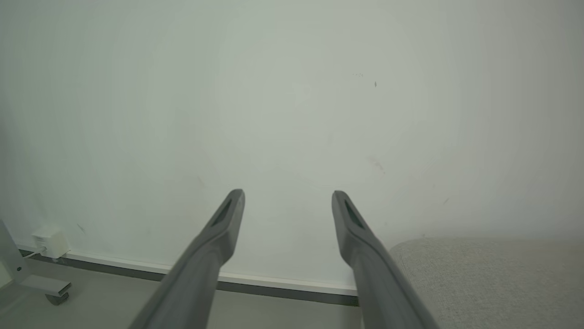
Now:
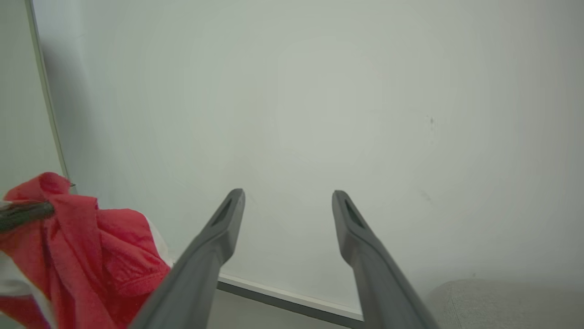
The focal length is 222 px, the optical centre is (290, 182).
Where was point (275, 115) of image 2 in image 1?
[214, 88]
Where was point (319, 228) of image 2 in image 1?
[275, 206]
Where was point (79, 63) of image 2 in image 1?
out of view
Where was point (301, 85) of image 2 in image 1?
[239, 52]
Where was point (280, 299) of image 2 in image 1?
[244, 284]
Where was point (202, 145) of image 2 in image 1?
[135, 127]
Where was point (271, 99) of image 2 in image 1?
[207, 69]
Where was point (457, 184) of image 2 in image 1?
[403, 149]
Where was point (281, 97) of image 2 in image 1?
[219, 66]
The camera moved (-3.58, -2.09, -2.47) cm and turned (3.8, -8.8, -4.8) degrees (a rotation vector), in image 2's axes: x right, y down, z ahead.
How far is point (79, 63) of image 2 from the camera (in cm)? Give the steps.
Same point in image 1: out of view, so can't triangulate
Depth by eye ≈ 69.8 cm
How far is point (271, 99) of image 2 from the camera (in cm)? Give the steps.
Same point in image 1: (207, 69)
Lens distortion: small
With the camera's turn undone = (207, 69) rotated by (-3.8, 8.8, 4.8) degrees = (254, 86)
Shift in x = 254 - 271 = -17 px
Pixels from centre = 254 - 290 = -36 px
Depth = (focal length × move right - pixels from centre × move ahead) / shift = (222 × (-3.58) - (-36) × (-2.47)) / (-17) = (-794.76 - 88.92) / (-17) = -883.68 / (-17) = 52.0 cm
